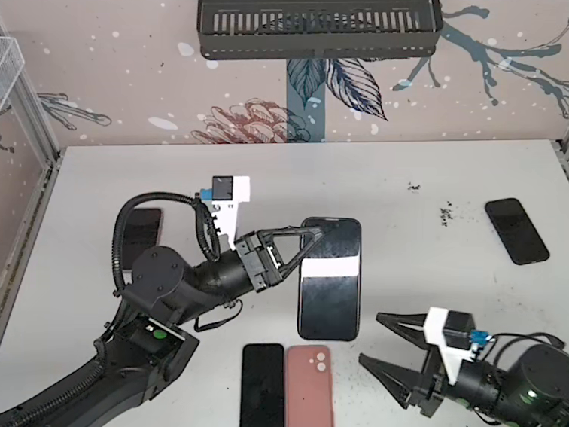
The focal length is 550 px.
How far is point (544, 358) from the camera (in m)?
0.567
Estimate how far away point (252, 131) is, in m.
1.272
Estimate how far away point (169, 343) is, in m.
0.617
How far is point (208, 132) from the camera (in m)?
1.270
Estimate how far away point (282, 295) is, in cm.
66.0
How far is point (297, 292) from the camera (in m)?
0.662
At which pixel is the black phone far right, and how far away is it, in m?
(518, 233), 1.089 m
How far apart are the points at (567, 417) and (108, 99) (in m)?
1.027
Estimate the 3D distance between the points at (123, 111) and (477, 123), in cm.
79.8
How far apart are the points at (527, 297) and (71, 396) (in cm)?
81.6
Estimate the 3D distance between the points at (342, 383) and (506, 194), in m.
0.561
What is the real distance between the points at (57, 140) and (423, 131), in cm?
85.2
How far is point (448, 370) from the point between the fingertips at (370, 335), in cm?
10.6
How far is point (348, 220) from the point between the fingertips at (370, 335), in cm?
14.6
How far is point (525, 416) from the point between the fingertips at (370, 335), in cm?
19.0
